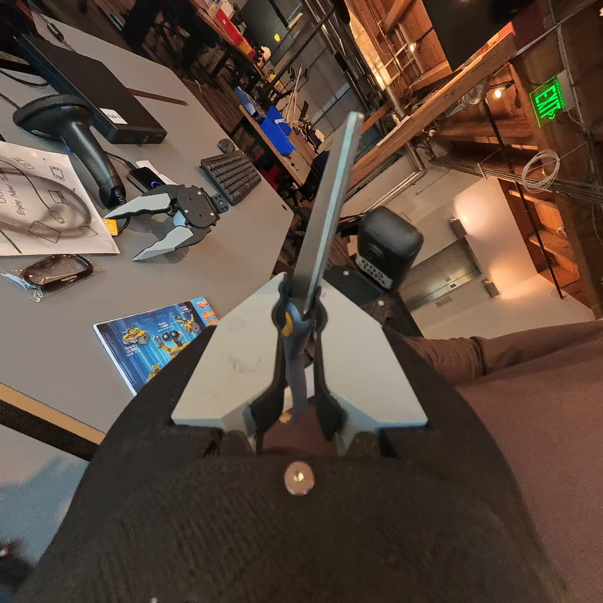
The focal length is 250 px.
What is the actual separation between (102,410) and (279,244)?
755 mm

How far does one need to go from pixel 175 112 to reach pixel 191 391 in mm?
1076

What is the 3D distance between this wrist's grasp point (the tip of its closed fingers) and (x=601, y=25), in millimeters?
4251

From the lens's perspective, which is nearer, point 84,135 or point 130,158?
point 84,135

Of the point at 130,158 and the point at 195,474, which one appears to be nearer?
the point at 195,474

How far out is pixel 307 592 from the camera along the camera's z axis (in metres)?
0.038

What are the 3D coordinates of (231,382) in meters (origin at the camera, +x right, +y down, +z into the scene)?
(-0.020, 0.023, 0.074)

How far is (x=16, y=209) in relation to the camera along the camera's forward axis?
290 mm

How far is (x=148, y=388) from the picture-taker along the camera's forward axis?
0.072 m

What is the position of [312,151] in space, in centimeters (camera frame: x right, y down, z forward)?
(21.5, -289.1, 488.7)

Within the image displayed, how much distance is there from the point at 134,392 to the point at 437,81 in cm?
700.4

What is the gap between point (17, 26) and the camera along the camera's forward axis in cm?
45.4

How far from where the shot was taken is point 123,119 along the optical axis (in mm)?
530

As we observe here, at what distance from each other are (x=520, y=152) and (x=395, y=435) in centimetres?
606.6

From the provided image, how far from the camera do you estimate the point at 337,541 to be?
42 millimetres

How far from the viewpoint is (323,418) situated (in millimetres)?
77

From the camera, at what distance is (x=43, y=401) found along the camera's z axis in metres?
0.243

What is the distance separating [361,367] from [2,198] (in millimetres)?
428

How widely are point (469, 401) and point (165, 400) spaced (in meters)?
0.280

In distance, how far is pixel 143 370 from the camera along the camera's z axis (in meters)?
0.324

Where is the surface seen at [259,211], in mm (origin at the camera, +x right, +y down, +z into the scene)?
(-157, -341, 957)

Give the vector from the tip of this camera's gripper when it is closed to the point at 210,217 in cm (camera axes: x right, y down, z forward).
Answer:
(-16.2, -13.6, 30.1)

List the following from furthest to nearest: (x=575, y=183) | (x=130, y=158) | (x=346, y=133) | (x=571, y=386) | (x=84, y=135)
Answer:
(x=575, y=183) > (x=130, y=158) > (x=84, y=135) > (x=571, y=386) > (x=346, y=133)

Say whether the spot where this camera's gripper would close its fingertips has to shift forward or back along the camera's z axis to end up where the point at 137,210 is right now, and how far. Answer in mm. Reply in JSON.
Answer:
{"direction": "forward", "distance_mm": 250}

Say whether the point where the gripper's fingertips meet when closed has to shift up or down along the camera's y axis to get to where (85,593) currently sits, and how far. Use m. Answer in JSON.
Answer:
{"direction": "down", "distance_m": 0.058}

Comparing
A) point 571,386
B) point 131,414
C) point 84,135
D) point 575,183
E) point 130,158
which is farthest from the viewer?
point 575,183

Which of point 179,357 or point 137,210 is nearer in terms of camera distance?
point 179,357
